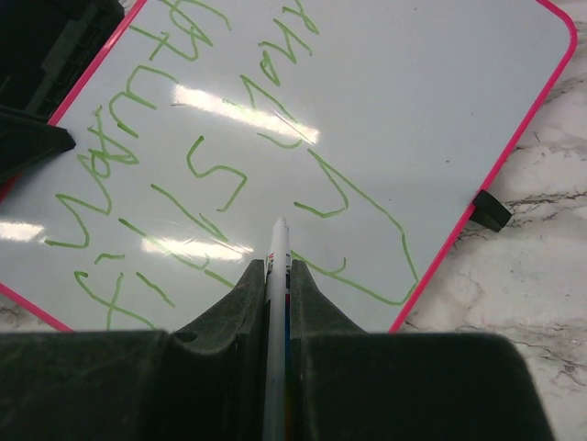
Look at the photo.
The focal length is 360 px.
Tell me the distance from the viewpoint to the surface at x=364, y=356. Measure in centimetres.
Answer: Maybe 3.4 cm.
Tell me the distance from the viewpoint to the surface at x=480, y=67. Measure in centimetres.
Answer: Maybe 28.1 cm.
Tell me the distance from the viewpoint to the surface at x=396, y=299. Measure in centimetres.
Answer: Maybe 26.6 cm.
